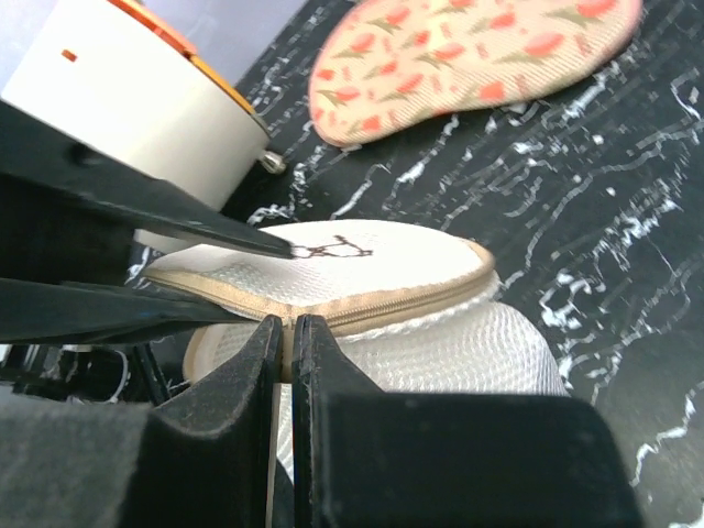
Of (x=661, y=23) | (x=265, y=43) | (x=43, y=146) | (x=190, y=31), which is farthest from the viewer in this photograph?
(x=265, y=43)

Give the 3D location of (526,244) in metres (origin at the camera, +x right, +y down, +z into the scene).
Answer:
(0.133, -0.015, 0.375)

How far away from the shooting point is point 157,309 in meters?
0.157

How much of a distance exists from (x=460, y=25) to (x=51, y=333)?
17.77 inches

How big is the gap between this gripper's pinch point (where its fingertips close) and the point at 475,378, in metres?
0.082

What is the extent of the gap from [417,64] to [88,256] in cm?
39.4

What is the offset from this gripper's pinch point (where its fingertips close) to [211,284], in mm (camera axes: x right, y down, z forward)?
(-32, -11, 22)

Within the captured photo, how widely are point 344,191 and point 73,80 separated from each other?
266mm

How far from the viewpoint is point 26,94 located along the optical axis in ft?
1.293

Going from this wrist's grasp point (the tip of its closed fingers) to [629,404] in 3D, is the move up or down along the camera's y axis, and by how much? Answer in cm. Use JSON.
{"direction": "down", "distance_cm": 6.7}

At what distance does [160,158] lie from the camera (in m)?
0.426

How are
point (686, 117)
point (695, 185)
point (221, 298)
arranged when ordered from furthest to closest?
point (686, 117)
point (695, 185)
point (221, 298)

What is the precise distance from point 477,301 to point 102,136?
0.354 meters

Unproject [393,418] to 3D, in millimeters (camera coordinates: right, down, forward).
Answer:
(3, 11, 33)

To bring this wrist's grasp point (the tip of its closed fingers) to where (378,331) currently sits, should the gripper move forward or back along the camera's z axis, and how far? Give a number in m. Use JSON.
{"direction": "forward", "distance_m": 0.023}

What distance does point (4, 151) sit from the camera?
0.131m

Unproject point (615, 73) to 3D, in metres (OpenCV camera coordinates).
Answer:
(0.211, -0.153, 0.397)

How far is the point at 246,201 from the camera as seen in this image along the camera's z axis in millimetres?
573

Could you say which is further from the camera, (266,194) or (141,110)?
(266,194)

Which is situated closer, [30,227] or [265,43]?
[30,227]

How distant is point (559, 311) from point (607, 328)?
31 millimetres

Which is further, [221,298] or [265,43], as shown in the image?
[265,43]

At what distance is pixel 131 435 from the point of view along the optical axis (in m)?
0.033

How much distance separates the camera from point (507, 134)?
426 millimetres

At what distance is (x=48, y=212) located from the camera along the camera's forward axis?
156 mm

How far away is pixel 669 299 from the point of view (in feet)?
1.026

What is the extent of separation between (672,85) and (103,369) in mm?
589
